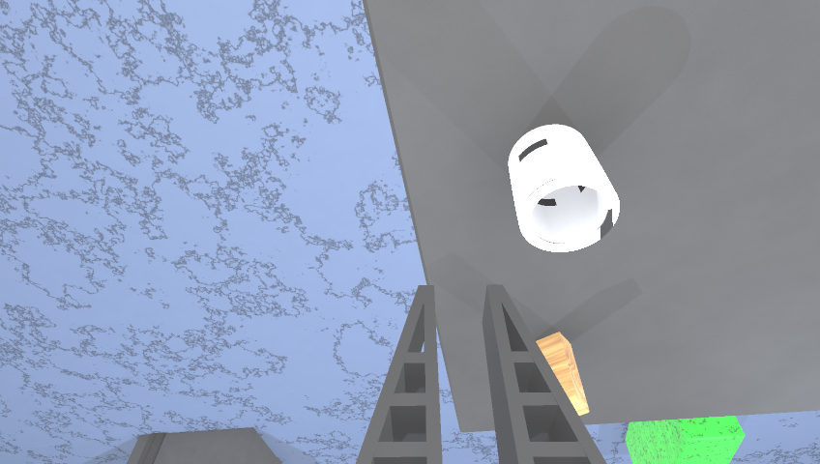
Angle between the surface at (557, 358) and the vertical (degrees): 0
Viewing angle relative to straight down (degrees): 41
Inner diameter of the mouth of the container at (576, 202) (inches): 1.2
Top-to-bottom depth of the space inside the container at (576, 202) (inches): 1.6
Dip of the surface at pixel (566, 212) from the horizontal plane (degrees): 88
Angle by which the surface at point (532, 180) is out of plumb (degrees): 1
